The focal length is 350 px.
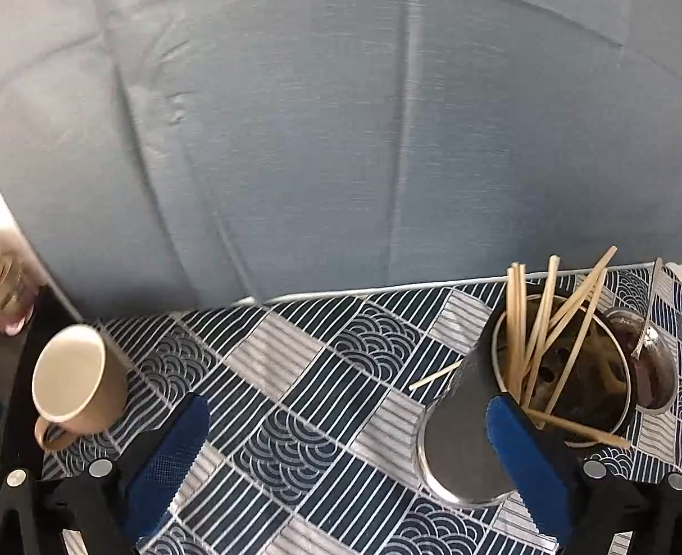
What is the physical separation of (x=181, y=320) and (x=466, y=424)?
31.2 centimetres

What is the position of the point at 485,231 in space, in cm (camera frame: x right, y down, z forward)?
(14.9, -4.9, 33.5)

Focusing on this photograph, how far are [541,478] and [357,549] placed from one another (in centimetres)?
22.3

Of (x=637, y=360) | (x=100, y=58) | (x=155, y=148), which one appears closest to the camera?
(x=100, y=58)

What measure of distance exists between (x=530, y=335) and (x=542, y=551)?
8.39 inches

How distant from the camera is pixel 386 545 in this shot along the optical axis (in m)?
0.214

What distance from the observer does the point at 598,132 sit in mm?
244

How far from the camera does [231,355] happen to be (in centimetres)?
33.3

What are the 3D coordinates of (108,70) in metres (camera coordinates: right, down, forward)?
(-0.162, -0.148, 0.169)

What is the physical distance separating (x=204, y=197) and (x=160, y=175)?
42 mm

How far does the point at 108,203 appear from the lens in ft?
0.821

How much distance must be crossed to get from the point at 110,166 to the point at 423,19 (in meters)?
0.257

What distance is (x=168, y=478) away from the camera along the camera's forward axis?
0.244 ft

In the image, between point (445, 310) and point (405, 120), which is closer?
point (405, 120)

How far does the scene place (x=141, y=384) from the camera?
303 millimetres

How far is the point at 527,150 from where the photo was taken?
0.262 metres

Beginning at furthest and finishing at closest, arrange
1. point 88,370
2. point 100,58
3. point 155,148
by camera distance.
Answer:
point 88,370 > point 155,148 > point 100,58

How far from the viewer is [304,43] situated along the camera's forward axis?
0.186 m

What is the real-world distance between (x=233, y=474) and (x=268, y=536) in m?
0.062

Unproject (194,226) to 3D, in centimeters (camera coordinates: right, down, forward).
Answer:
(-12.9, -4.6, 28.6)

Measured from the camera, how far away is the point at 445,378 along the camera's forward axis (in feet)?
1.048

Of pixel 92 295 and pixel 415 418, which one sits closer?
pixel 415 418

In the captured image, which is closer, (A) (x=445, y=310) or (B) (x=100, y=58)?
(B) (x=100, y=58)
